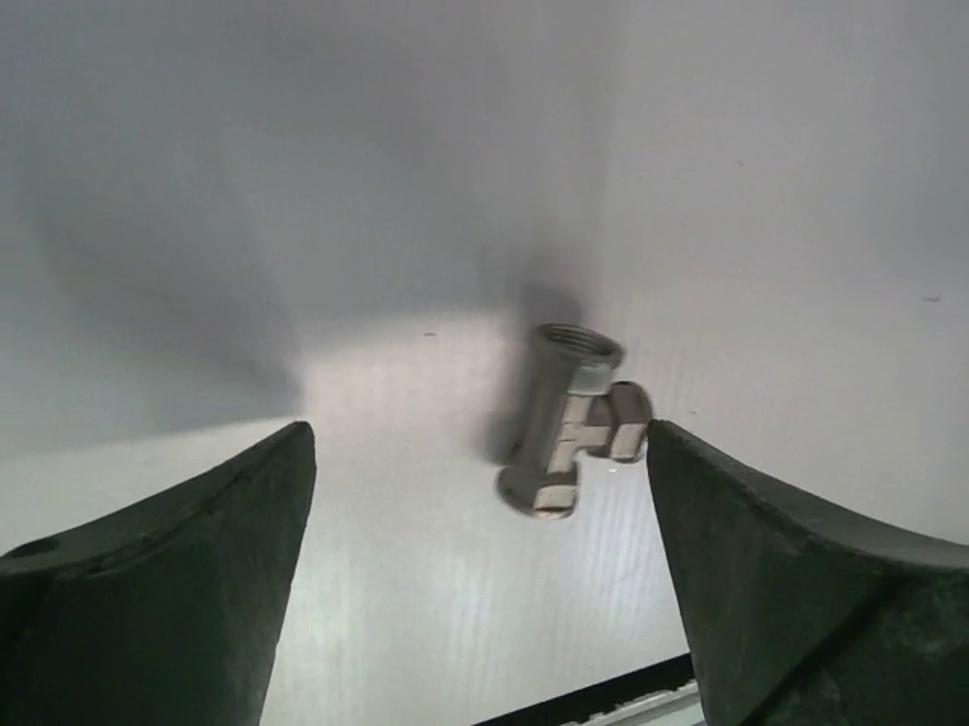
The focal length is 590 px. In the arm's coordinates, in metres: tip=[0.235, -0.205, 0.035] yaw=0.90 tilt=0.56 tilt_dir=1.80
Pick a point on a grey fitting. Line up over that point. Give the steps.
Grey fitting: pixel (580, 412)
Where the gripper would land: (448, 391)
Error right in the picture: about 0.032 m
Error up in the picture: about -0.003 m
Picture right, in the arm's axes = (cos(yaw), sin(yaw)) = (cos(0.90), sin(0.90)) = (0.622, 0.783)
Picture up, in the arm's axes = (-sin(yaw), cos(yaw)) = (-0.783, 0.622)
Move = error right * picture right + error up * picture up = 0.032 * (0.622, 0.783) + (-0.003) * (-0.783, 0.622) = (0.022, 0.023) m
New position = tip + move = (0.235, -0.205) + (0.022, 0.023) = (0.257, -0.182) m
Length of the move = sqrt(0.022^2 + 0.023^2) = 0.032 m
Already lined up (within 0.02 m)? 0.032 >= 0.02, so no
